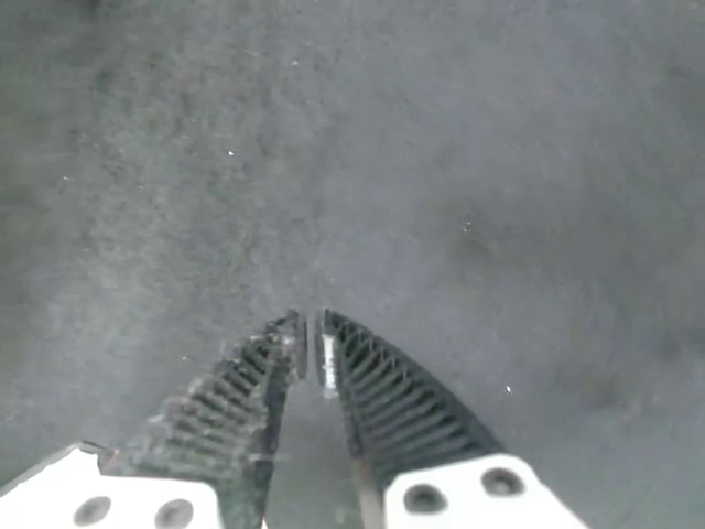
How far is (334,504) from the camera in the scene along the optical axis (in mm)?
231

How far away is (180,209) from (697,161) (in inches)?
7.79

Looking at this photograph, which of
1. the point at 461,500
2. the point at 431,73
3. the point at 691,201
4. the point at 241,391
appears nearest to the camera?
the point at 461,500

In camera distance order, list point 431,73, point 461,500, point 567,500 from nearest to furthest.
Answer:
point 461,500
point 431,73
point 567,500

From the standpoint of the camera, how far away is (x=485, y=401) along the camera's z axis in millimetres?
221

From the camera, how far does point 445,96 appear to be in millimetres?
178

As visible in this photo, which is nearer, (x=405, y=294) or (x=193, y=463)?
(x=193, y=463)

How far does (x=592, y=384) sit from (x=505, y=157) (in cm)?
11.2

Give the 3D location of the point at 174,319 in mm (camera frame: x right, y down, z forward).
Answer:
(-67, 24, 196)

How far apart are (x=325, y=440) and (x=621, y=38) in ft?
0.64

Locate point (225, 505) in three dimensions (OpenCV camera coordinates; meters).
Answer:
(-0.019, 0.038, 0.077)

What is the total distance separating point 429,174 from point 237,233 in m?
0.07

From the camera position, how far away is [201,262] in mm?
190

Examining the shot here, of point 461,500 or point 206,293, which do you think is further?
point 206,293

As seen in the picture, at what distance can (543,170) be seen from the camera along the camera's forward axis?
0.622 ft

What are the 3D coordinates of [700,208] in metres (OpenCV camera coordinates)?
(0.141, -0.019, 0.200)

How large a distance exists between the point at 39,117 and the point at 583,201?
7.82 inches

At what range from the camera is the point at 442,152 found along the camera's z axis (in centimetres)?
18.4

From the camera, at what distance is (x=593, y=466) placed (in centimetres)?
23.8

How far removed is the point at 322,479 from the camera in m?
0.23

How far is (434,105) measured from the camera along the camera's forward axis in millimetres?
179

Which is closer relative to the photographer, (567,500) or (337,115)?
(337,115)
